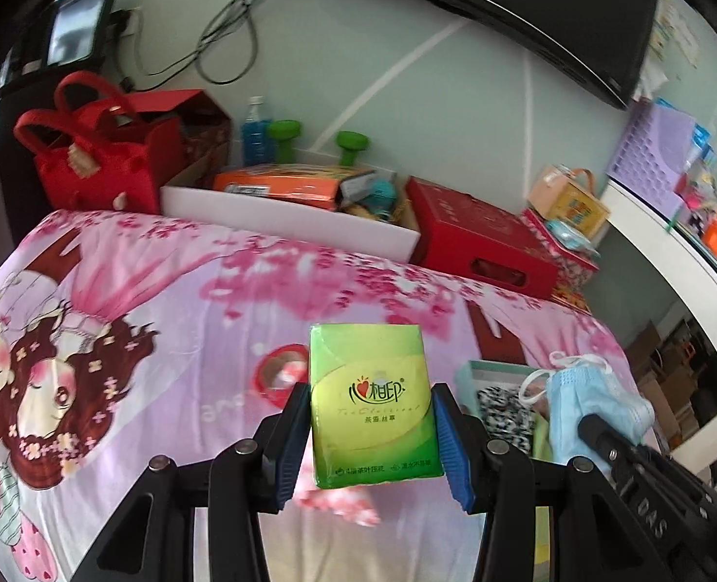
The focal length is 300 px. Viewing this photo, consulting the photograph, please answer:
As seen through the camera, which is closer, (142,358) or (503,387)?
(142,358)

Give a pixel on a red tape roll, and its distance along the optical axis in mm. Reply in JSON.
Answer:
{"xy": [277, 371], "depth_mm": 231}

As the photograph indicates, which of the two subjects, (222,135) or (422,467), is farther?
(222,135)

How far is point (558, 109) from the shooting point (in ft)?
1.742

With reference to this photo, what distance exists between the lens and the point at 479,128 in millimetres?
600

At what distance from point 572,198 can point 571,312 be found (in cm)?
32.7

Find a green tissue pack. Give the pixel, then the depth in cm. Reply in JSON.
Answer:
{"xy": [371, 408], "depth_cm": 9.8}

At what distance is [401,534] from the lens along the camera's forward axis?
16.0 centimetres

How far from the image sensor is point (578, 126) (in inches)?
21.63

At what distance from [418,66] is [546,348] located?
0.612m

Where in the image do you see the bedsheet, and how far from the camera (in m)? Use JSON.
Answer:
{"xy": [185, 329], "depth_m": 0.244}

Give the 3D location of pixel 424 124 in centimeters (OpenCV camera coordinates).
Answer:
(14.8, -38.6, 60.3)

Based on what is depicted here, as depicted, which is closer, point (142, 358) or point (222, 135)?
point (142, 358)

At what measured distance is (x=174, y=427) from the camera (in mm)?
174

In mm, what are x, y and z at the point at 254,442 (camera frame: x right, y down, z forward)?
(-32, 44, 77)

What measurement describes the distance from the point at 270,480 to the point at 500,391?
24.9 cm

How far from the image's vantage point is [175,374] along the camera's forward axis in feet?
0.678

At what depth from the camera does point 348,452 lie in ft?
0.299

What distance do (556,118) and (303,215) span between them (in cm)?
69.0

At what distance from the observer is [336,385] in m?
0.103
